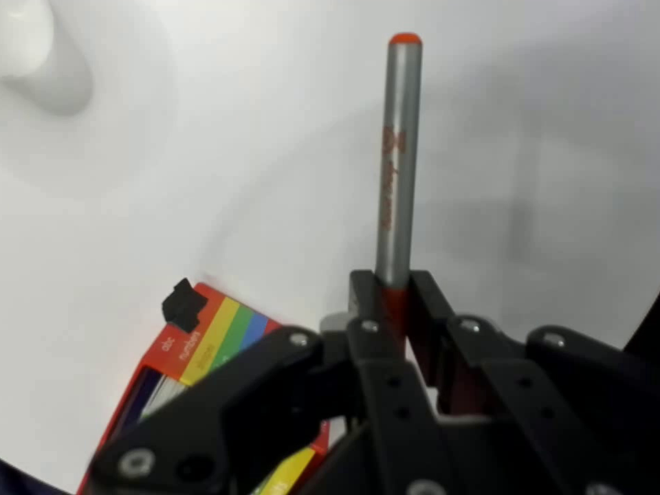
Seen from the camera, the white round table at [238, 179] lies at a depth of 30.3 cm.
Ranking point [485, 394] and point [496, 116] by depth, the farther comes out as point [496, 116].
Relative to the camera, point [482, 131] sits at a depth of 28.9 cm.
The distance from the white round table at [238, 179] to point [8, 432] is 30.3 cm.
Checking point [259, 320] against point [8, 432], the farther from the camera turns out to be point [8, 432].
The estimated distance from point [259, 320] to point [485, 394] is 23.3 cm.
